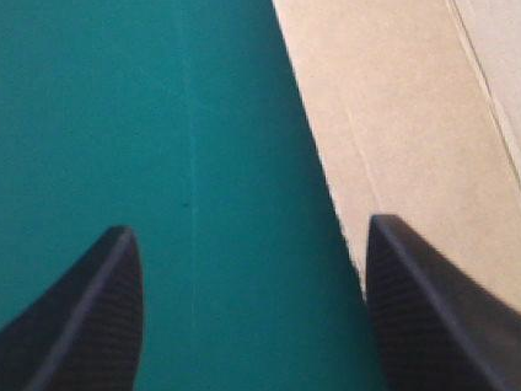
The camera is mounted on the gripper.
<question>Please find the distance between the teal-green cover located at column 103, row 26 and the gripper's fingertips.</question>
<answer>I'd put it at 32.9cm.</answer>
